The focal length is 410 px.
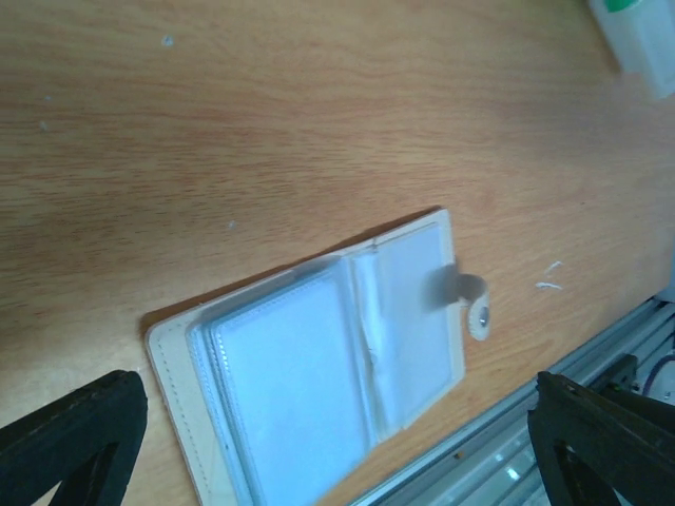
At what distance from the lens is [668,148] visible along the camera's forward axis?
477 mm

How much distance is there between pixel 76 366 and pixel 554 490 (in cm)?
12.7

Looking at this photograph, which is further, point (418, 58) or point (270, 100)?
point (418, 58)

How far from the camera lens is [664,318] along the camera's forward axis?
55.8 centimetres

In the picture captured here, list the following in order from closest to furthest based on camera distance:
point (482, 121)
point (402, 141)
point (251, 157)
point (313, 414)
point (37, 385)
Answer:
point (37, 385), point (251, 157), point (313, 414), point (402, 141), point (482, 121)

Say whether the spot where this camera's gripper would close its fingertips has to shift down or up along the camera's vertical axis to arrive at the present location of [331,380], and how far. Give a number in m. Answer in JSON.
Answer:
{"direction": "down", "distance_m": 0.021}

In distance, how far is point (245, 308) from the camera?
0.474ft

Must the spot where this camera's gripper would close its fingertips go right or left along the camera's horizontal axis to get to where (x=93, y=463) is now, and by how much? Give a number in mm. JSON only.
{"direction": "left", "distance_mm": 49}

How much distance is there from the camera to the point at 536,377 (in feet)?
1.05

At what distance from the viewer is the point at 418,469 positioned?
265mm

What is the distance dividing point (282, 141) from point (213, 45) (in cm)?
3.9

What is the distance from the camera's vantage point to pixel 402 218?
0.664 feet

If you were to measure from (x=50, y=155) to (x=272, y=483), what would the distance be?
0.14 metres

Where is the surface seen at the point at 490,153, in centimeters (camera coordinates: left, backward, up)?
(-9.3, -24.5, 5.8)

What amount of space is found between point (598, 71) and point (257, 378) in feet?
1.17

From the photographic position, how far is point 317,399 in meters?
0.17

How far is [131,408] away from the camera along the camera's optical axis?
0.09 m

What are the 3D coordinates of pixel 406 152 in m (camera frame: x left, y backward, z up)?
(-0.035, -0.198, 0.047)

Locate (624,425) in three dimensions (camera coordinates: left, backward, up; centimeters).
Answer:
(-4.8, -6.8, -2.9)

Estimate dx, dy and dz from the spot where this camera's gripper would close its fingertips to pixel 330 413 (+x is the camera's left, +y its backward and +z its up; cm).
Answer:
(0.2, -8.0, -3.6)

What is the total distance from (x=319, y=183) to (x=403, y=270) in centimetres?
6.2

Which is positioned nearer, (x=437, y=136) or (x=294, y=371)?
(x=294, y=371)

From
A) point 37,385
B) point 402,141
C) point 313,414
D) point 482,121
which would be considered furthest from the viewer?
point 482,121

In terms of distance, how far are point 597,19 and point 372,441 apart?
1.107 ft

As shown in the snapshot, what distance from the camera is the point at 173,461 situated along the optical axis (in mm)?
142

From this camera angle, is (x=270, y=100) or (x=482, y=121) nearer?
(x=270, y=100)

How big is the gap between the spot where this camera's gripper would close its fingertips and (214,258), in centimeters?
7.1
